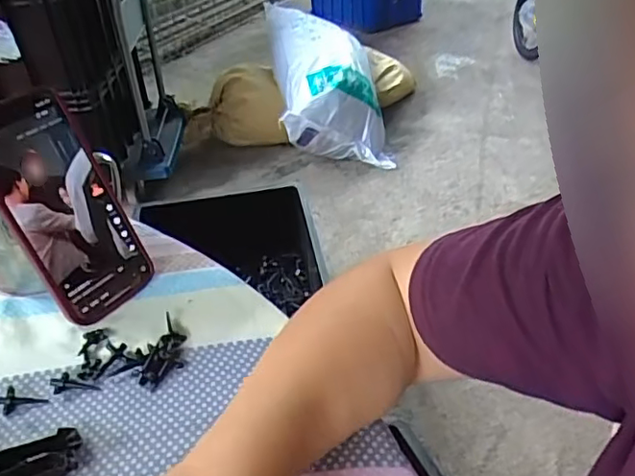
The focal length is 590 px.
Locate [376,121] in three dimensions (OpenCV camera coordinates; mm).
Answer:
(221, -443, 2249)

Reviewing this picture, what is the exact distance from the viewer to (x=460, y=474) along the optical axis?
1.200 meters

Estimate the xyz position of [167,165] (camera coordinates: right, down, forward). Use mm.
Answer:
(-513, -249, 1998)

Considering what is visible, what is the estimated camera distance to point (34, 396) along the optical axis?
1.217 feet

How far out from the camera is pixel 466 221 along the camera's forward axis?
1.968 meters

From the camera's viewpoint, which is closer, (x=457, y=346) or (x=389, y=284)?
(x=457, y=346)

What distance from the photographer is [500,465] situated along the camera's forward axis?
3.983ft

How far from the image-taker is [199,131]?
91.35 inches

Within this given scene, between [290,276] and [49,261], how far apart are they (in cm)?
111.6

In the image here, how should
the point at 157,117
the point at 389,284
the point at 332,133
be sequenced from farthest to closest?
1. the point at 157,117
2. the point at 332,133
3. the point at 389,284

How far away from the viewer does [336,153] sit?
7.156ft

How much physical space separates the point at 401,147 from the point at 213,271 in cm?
191.6

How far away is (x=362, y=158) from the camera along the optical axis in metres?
2.217

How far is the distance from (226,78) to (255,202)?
112.5 centimetres

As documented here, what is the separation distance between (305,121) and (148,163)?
56.7 centimetres

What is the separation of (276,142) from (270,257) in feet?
3.186

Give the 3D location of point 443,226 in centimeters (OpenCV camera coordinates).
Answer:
(41.3, -3.6, 196.0)

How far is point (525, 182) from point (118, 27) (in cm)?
149.4

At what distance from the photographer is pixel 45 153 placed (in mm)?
406

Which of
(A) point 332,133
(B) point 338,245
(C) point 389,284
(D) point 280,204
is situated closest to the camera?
(C) point 389,284

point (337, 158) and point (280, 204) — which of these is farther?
point (337, 158)

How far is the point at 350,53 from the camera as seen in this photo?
8.319 feet

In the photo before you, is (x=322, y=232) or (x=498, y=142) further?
(x=498, y=142)
